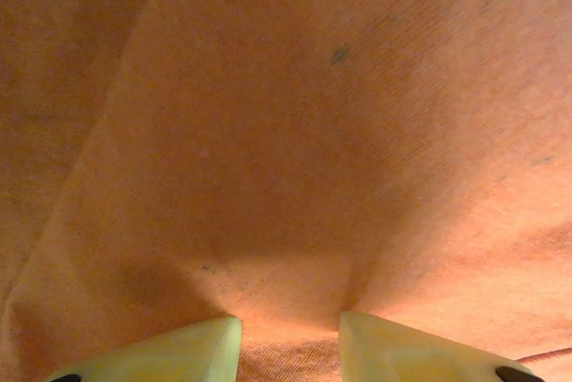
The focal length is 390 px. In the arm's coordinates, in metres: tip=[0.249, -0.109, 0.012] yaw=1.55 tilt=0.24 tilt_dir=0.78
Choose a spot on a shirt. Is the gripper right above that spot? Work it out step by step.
Shirt: pixel (336, 144)
Where the gripper would land: (286, 326)
Error right in the picture ≈ 0.010 m
Error up in the picture ≈ 0.048 m
Picture right, in the arm's axes = (cos(yaw), sin(yaw)) = (cos(1.55), sin(1.55)) = (0.021, 1.000)
Picture up, in the arm's axes = (-sin(yaw), cos(yaw)) = (-1.000, 0.021)
Move = error right × picture right + error up × picture up = 0.010 × (0.021, 1.000) + 0.048 × (-1.000, 0.021) = (-0.048, 0.011) m
Goal = tip + move = (0.249, -0.109) + (-0.048, 0.011) = (0.201, -0.098) m
Length of the move = √((-0.048)² + 0.011²) = 0.049 m
Lined up (within 0.02 m)? 0.049 ≥ 0.02, so no
